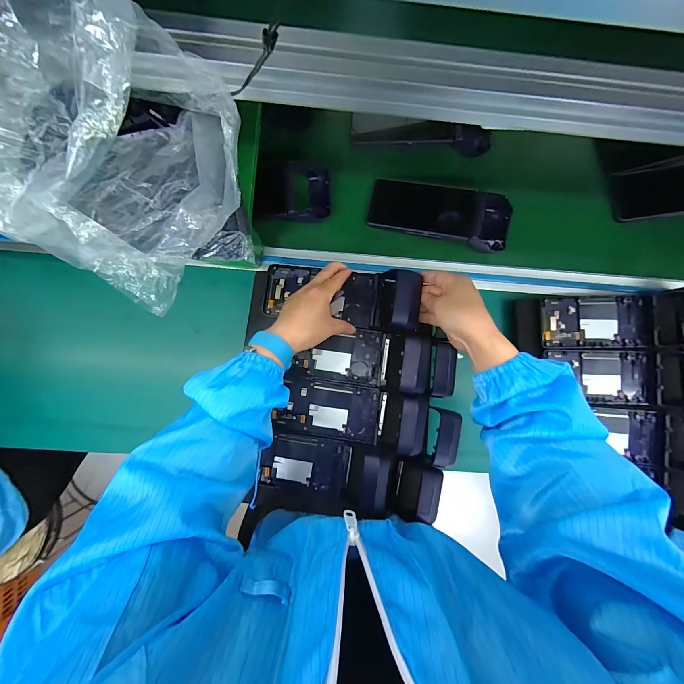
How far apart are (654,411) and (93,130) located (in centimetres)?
75.5

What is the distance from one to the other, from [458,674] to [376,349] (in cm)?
33.1

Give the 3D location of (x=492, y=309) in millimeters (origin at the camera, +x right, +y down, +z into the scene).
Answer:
(250, -54, 514)

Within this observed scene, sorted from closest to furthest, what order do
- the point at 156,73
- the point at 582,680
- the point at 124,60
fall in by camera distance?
the point at 582,680 → the point at 124,60 → the point at 156,73

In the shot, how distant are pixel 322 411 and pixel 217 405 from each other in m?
0.185

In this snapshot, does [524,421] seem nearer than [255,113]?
Yes

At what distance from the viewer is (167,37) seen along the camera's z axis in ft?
0.837

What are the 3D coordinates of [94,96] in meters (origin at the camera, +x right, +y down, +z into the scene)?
(-0.178, -0.177, 0.222)

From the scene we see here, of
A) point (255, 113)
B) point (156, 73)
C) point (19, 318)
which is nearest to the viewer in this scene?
point (156, 73)

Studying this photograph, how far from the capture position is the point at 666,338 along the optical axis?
504 mm

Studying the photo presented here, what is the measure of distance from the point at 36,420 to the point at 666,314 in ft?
3.556

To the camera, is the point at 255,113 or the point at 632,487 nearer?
the point at 632,487

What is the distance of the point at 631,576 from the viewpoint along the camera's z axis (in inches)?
8.11

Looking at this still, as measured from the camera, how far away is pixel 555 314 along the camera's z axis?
47.8 cm

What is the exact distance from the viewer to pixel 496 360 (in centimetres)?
31.6

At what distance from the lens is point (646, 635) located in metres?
0.186

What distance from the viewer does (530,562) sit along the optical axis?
262 millimetres

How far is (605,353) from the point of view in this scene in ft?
1.585

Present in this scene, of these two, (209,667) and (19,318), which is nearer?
(209,667)

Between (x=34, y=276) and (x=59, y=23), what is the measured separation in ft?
1.652

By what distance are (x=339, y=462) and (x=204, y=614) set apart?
26.5 centimetres

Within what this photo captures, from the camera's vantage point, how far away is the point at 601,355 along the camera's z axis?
485 millimetres

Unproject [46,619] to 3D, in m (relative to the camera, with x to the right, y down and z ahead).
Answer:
(-0.198, 0.186, 0.207)
